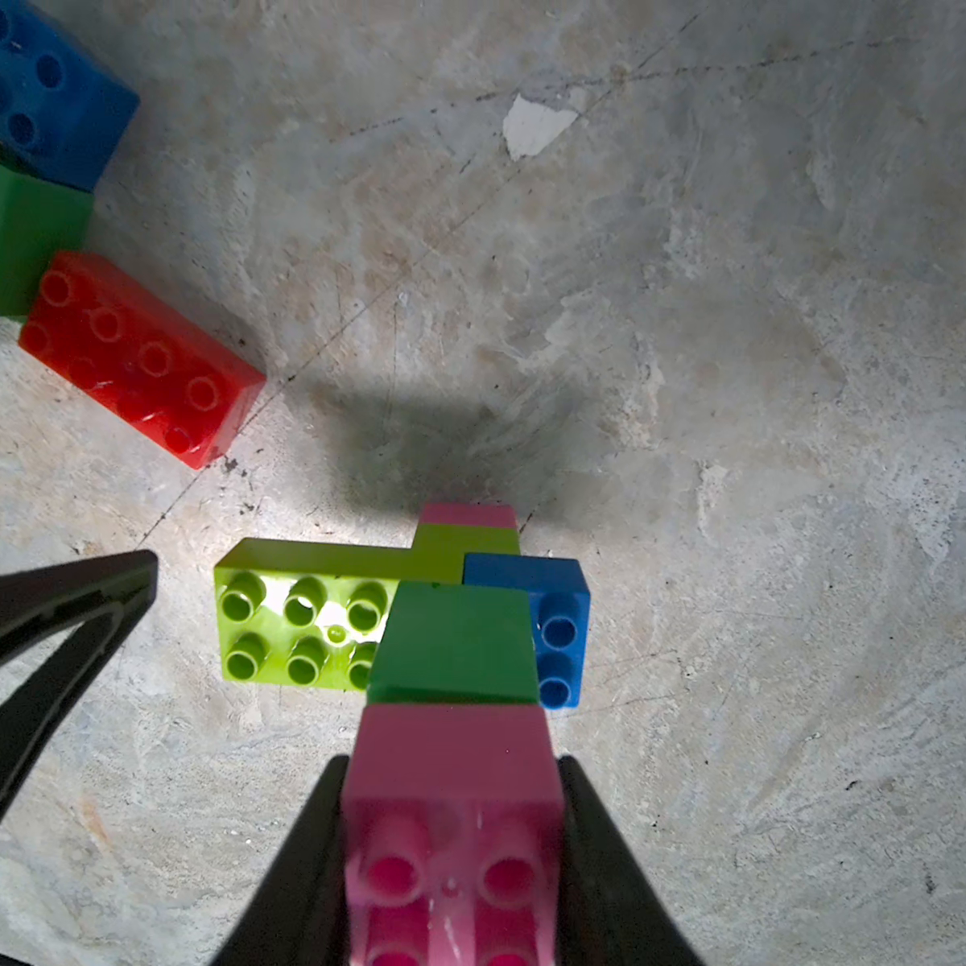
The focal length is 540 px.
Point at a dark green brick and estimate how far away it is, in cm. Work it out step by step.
Pixel: (452, 644)
Opposite edges: (380, 643), (534, 643)
Size in the image = 534 - 380 = 154 px
Actual size: about 3.1 cm
Distance = focal length * actual size / size in the image = 540 * 3.1 / 154 = 10.9 cm
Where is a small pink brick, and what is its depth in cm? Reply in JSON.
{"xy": [452, 802], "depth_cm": 7.4}
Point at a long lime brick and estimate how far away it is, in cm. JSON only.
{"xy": [297, 625], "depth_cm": 13.8}
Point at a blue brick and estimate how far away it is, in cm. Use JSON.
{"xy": [563, 625], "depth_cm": 13.8}
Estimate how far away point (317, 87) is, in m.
0.157
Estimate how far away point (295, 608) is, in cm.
13.9
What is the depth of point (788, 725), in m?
0.207
